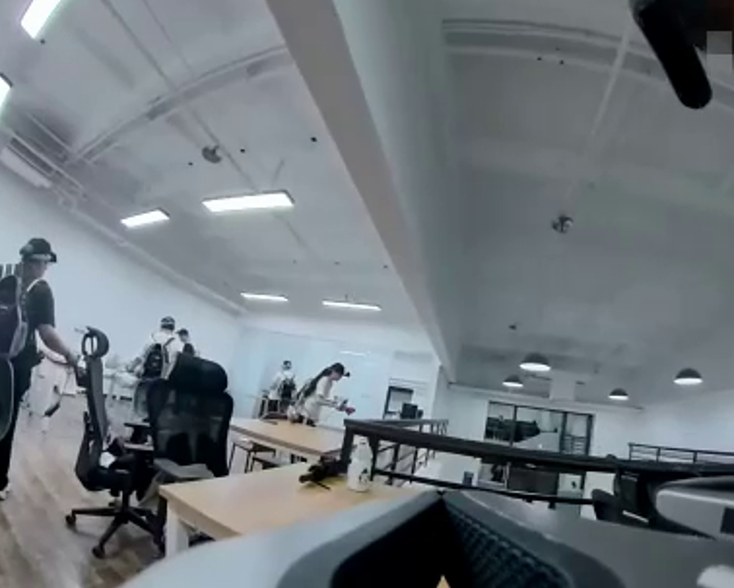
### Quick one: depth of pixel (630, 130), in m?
1.78 metres

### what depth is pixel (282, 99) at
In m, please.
2.74 metres

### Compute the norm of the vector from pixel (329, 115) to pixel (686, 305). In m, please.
5.57 metres

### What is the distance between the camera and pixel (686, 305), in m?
2.98 metres

